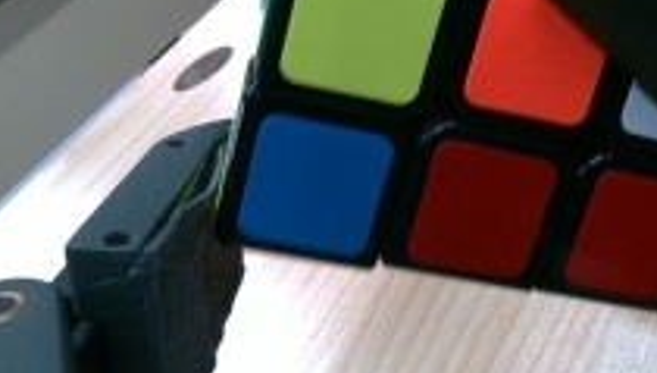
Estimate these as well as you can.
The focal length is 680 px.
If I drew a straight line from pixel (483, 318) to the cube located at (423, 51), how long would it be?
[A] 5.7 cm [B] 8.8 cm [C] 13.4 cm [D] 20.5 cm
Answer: [C] 13.4 cm
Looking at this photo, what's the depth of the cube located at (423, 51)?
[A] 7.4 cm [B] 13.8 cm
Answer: [A] 7.4 cm
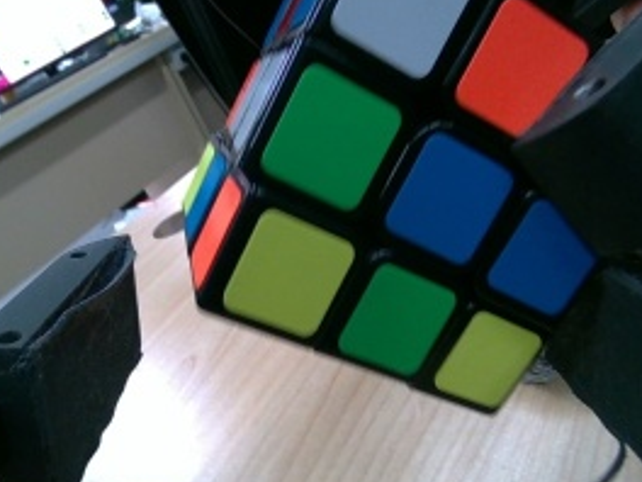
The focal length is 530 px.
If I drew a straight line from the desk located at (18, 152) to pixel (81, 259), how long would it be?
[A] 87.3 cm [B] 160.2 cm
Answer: [B] 160.2 cm
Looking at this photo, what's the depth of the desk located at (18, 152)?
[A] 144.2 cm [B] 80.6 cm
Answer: [A] 144.2 cm
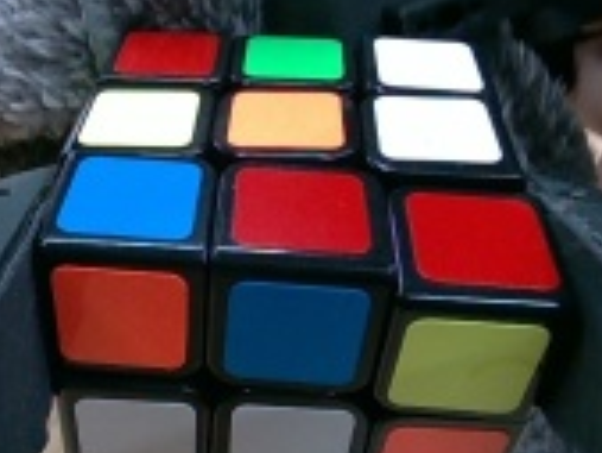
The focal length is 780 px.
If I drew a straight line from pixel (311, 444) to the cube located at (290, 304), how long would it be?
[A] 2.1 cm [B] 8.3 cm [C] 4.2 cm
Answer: [A] 2.1 cm
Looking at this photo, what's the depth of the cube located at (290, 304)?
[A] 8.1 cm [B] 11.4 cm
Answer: [A] 8.1 cm
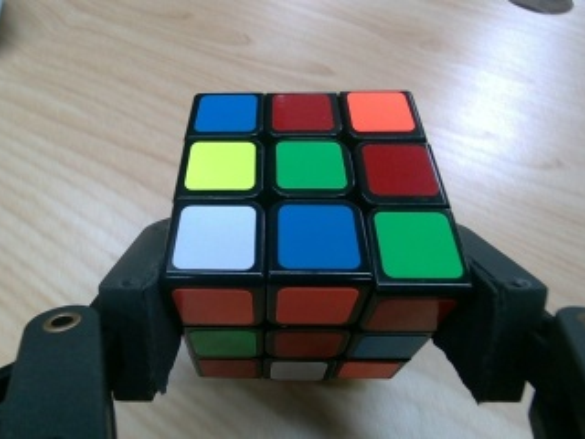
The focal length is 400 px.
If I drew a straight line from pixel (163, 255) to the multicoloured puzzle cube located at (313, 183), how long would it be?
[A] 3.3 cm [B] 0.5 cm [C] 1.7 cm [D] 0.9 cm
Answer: [A] 3.3 cm
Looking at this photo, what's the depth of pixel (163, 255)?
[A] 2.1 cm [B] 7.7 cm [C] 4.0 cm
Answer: [B] 7.7 cm
